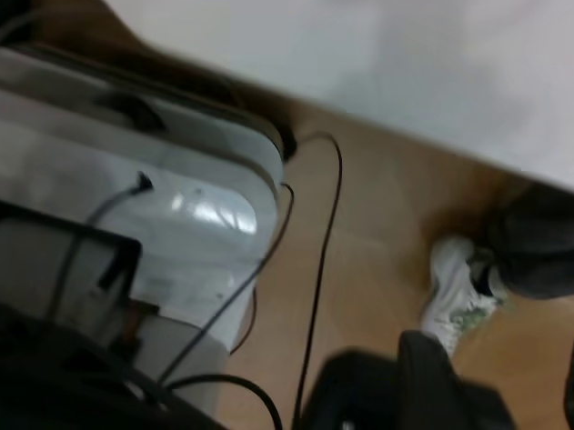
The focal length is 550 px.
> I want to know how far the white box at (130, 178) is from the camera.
Depth: 73.2 cm.
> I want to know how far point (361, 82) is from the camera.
Depth: 37.0 cm.
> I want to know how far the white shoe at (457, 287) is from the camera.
Depth: 126.8 cm.
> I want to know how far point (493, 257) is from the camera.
Depth: 123.1 cm.
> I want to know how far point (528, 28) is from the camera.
Depth: 35.4 cm.
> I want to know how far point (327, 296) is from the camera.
Depth: 140.5 cm.
